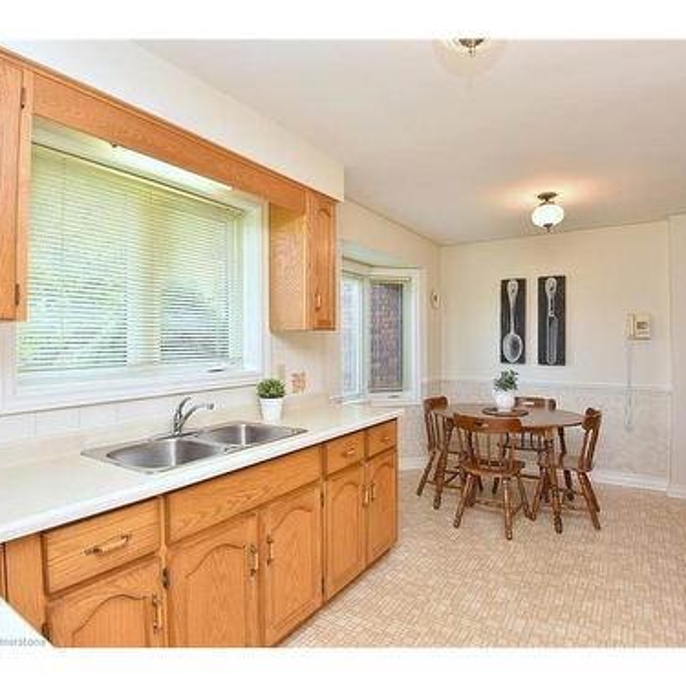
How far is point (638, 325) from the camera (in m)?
3.981
